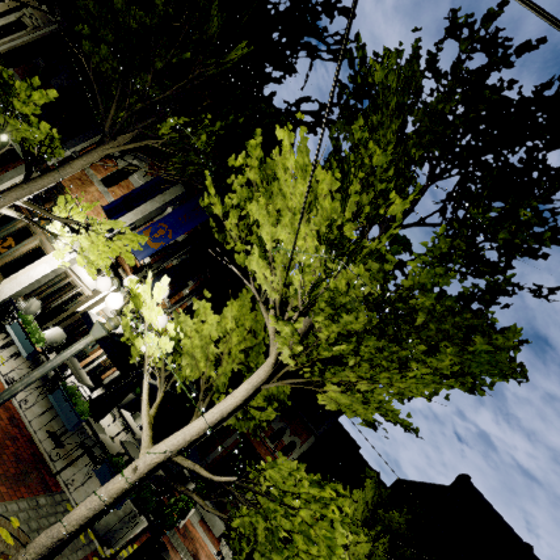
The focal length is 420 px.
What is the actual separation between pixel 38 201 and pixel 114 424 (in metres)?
9.40

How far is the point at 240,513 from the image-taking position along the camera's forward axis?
5.97 meters

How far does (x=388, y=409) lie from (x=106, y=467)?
5923 mm

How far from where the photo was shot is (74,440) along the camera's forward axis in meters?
11.0

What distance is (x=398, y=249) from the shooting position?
5039mm

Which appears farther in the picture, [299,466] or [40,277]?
[40,277]

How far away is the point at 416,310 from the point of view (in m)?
5.47

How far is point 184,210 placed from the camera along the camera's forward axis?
37.2ft

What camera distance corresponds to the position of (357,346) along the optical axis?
16.7 feet

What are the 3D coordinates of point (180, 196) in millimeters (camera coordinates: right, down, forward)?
(-2722, -2319, 11433)

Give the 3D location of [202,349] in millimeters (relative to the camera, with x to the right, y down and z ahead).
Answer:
(-1166, 1046, 6399)

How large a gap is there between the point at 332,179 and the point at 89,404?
824cm

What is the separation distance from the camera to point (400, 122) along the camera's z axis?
5.44 metres

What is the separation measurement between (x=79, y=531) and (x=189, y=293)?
12.5 meters

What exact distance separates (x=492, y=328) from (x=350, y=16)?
484 centimetres

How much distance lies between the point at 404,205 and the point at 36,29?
1414 centimetres

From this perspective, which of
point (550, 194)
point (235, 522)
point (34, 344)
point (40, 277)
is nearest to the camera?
point (550, 194)

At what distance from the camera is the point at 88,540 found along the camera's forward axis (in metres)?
8.08

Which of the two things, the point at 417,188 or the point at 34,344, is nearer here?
the point at 417,188

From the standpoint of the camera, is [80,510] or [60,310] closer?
[80,510]

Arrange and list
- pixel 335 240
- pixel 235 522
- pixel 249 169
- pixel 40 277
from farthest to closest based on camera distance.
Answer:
pixel 40 277, pixel 249 169, pixel 235 522, pixel 335 240

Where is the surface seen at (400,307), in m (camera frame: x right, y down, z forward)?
(1.58, 0.35, 5.51)

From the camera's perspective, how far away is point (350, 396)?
19.0 feet
